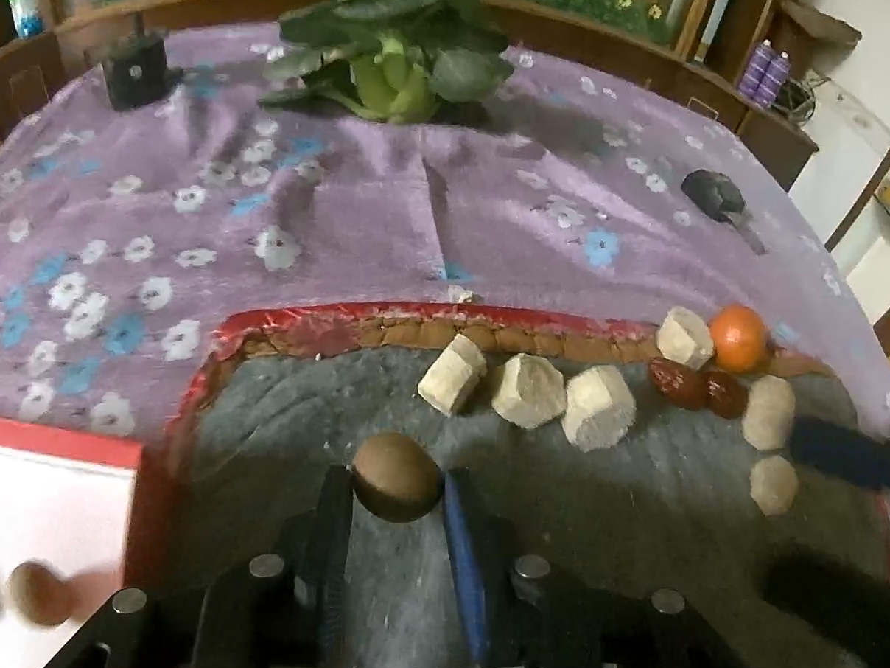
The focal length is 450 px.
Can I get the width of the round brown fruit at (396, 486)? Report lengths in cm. 2 cm.
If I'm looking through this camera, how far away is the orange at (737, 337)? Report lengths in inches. 7 in.
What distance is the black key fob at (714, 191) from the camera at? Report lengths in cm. 28 cm.
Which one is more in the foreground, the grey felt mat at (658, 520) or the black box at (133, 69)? The grey felt mat.
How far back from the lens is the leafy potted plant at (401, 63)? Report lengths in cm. 25 cm.
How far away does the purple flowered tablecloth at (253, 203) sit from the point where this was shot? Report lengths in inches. 9 in.
